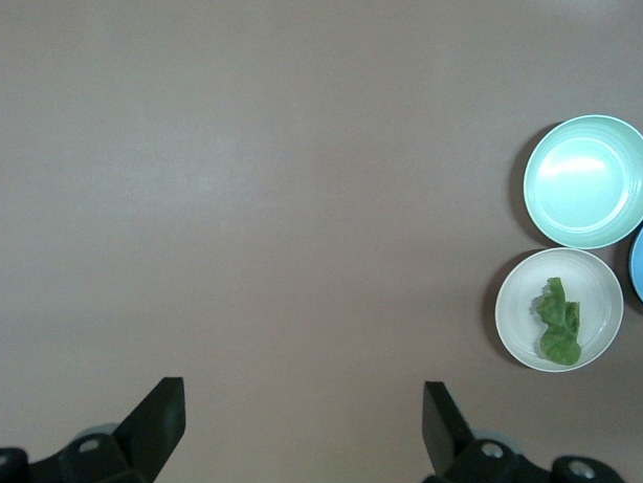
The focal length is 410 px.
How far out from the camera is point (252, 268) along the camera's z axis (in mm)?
645

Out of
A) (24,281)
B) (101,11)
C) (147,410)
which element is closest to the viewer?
(147,410)

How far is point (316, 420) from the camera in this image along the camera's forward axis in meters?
0.667

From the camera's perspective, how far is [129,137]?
62.9 cm

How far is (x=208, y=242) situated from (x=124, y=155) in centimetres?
18.6

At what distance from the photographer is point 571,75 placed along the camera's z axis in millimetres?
604

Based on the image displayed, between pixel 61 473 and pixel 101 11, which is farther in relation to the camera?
pixel 101 11

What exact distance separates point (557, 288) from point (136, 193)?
671 mm

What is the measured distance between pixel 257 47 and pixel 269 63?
2.9cm

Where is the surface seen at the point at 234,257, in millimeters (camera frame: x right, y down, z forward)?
(-138, 25, 643)

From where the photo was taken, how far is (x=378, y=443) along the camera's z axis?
669 millimetres

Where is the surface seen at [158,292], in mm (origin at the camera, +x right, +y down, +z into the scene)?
(-261, 82, 652)

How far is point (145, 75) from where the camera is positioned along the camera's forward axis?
619 millimetres

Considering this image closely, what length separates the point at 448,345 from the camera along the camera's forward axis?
65.1cm

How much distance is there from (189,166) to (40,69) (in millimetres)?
263

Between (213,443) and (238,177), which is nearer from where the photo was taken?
(238,177)

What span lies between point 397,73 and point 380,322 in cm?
38.4

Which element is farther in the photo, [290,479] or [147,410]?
[290,479]

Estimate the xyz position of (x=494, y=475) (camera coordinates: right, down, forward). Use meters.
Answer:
(0.041, 0.055, 0.094)

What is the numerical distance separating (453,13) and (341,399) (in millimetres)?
625

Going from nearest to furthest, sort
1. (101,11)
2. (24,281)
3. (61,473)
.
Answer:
(61,473) → (101,11) → (24,281)

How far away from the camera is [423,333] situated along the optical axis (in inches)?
25.57

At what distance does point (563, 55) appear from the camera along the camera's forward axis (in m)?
0.602
